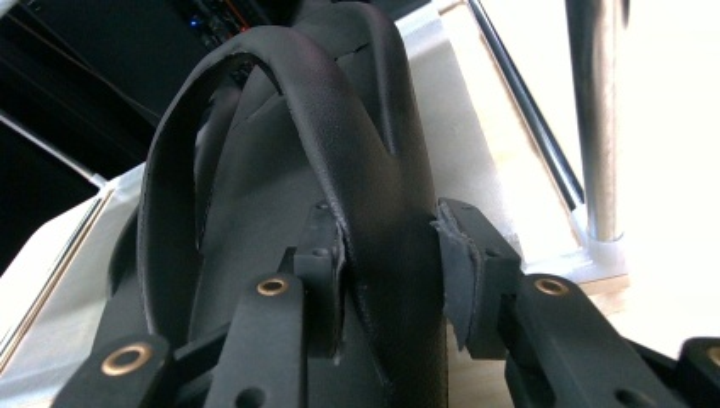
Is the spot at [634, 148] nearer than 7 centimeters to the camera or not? No
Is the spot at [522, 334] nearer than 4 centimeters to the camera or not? No
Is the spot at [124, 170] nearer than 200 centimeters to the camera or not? Yes
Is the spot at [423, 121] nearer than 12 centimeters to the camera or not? No
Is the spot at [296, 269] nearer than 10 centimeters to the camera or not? Yes
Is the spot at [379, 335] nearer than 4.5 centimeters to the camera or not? No
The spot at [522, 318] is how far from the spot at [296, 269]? Approximately 4.3 centimeters
